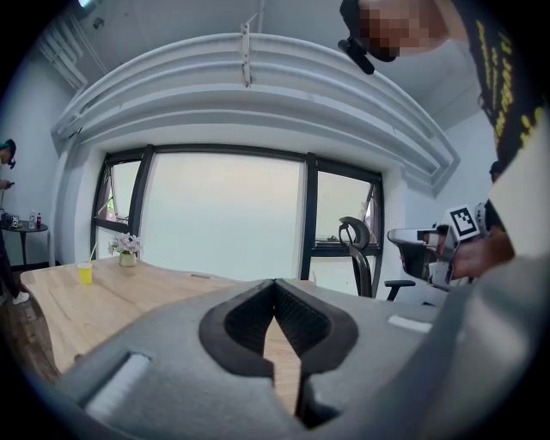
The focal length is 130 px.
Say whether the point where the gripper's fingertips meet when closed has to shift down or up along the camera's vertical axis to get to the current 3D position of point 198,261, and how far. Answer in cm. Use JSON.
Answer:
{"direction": "down", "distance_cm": 33.6}

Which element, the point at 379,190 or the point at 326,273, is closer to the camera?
the point at 326,273

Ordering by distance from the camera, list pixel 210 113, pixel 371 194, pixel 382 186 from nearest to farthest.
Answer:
pixel 210 113 < pixel 382 186 < pixel 371 194

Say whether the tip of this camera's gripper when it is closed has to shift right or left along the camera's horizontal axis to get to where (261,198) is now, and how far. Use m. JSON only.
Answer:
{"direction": "left", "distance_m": 0.128}

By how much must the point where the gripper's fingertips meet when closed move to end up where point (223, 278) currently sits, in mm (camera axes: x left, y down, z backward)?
(312, 310, -591)

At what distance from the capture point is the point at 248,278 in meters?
1.07

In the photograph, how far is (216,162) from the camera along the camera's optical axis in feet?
3.67

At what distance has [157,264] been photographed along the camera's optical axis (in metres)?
0.96

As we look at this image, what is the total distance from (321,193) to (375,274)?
109.9 centimetres

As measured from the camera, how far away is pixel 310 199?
3.579 feet

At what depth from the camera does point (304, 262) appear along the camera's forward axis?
3.397 feet

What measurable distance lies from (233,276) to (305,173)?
113.9cm

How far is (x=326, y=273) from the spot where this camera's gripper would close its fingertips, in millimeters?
1206

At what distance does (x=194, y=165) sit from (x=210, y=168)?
0.592 feet

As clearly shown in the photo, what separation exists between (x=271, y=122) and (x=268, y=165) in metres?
0.40

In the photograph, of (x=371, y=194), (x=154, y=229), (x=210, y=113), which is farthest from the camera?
(x=371, y=194)

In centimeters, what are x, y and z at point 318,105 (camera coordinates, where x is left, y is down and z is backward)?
(-33.7, -88.0, -79.6)

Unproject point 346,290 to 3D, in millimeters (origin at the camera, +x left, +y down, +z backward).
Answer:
(-719, 735, -1106)

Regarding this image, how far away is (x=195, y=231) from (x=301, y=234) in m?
0.93

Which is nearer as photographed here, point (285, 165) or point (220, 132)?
point (220, 132)

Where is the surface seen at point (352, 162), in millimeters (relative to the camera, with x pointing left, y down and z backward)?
(-811, -577, -1180)

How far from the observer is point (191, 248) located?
1.02 metres

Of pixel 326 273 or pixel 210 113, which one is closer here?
pixel 210 113

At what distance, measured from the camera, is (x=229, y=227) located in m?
1.09

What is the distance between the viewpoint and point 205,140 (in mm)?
1002

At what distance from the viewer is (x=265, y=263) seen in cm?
110.4

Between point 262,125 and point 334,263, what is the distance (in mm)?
1329
